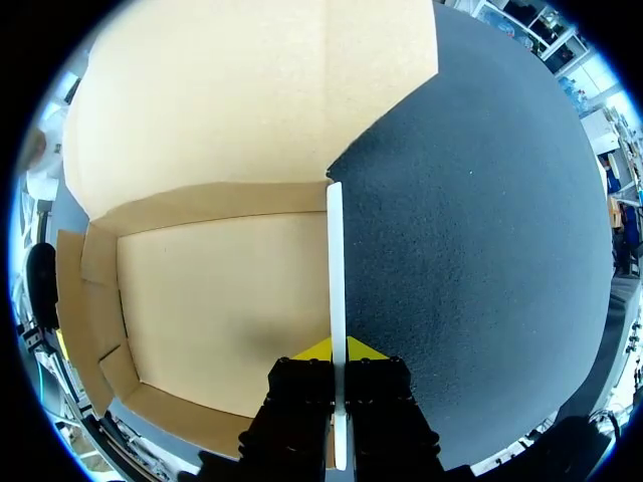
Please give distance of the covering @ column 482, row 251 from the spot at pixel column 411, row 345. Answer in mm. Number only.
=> 72
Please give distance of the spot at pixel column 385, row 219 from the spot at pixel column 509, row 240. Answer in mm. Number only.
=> 93
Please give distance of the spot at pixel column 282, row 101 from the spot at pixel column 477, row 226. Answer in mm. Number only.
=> 147
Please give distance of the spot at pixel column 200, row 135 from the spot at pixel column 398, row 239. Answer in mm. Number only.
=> 150
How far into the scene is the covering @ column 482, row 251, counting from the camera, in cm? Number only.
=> 10.8
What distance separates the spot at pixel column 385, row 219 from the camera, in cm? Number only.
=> 10.8
